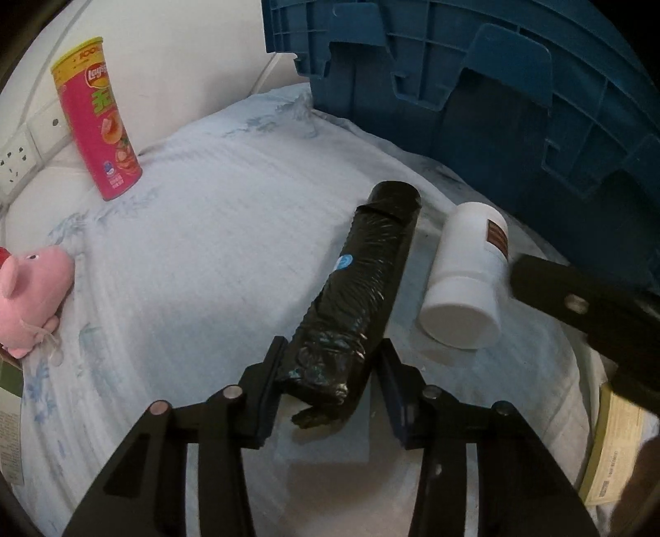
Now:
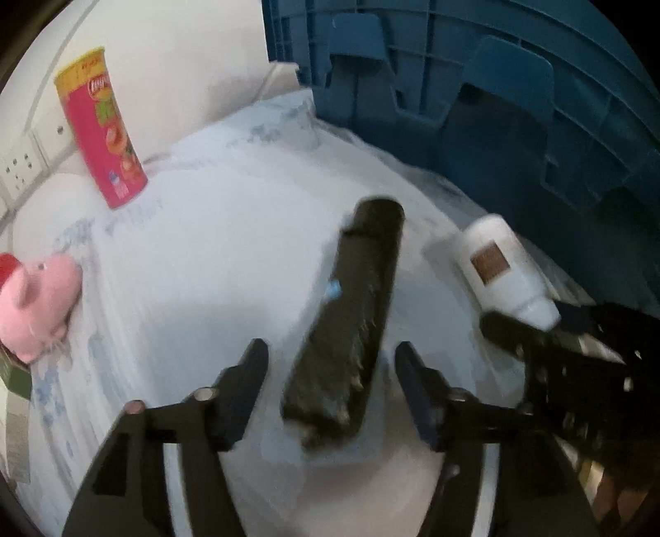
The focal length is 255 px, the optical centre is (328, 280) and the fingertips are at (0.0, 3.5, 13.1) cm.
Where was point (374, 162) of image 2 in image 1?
[373, 150]
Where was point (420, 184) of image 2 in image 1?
[420, 171]
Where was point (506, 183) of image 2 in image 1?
[506, 168]
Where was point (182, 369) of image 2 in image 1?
[176, 362]
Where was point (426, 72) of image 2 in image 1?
[426, 58]
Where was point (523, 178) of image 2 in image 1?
[523, 163]
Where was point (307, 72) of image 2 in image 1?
[306, 60]
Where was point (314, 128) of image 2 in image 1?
[312, 118]
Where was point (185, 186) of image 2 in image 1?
[181, 175]
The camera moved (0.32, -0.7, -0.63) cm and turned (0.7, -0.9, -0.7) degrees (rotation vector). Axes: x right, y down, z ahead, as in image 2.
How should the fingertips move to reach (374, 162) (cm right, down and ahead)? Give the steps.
In image 1: (373, 150)
Lens distortion: too large to triangulate
Depth ~ 20.7 cm
Right of the camera ~ 4.1 cm
Down from the camera ~ -10.5 cm
Offset = (right, down, depth) - fingertips = (4.1, -10.5, 20.7) - (0.0, 3.5, 13.1) = (4.1, -14.0, 7.6) cm
Is that point where the fingertips would close? no
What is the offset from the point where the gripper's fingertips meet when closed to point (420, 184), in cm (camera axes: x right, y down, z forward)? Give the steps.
In image 1: (420, 171)
Lens distortion: too large to triangulate
Depth ~ 20.9 cm
Right of the camera ~ 8.4 cm
Down from the camera ~ -8.7 cm
Offset = (right, down, depth) - fingertips = (8.4, -8.7, 20.9) - (0.0, 3.5, 13.1) = (8.4, -12.2, 7.8) cm
Is that point where the fingertips would close? no
